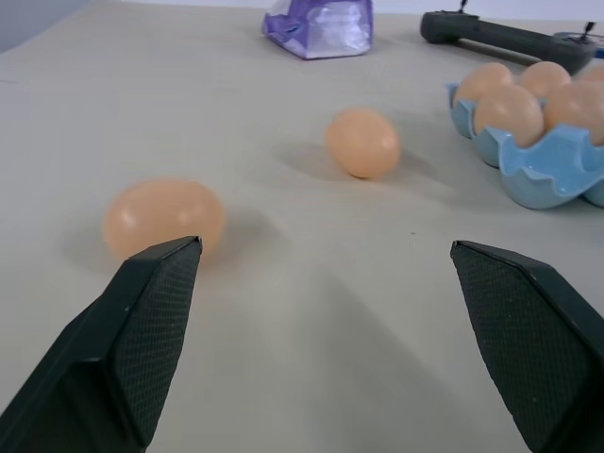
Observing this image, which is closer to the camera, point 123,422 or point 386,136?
point 123,422

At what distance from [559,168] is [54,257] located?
269 mm

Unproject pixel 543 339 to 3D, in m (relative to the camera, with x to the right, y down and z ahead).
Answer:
(0.043, 0.020, 0.066)

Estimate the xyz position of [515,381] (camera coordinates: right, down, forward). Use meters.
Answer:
(0.042, 0.031, 0.073)

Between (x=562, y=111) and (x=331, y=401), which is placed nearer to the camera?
(x=331, y=401)

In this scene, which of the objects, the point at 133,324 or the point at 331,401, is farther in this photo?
the point at 331,401

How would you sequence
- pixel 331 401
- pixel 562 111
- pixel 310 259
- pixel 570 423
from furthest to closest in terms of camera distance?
1. pixel 562 111
2. pixel 310 259
3. pixel 331 401
4. pixel 570 423

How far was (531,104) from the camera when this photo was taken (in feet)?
0.767

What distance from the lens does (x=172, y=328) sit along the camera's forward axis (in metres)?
0.080

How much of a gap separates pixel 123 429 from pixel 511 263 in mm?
80

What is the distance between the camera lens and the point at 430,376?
4.92 inches

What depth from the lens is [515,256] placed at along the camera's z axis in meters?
0.083

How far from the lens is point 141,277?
0.231 feet

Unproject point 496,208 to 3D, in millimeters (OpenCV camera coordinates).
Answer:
(116, -12, 220)

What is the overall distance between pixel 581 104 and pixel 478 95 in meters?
0.063

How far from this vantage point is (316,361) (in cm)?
12.9

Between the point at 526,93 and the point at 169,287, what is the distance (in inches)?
10.06

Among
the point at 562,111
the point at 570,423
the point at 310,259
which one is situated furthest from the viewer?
the point at 562,111

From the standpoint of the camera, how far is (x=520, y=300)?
2.86 inches

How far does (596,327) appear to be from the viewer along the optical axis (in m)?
0.061

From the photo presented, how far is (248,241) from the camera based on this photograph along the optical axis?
177mm

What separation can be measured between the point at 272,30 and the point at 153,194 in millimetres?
415

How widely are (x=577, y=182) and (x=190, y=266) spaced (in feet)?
0.743
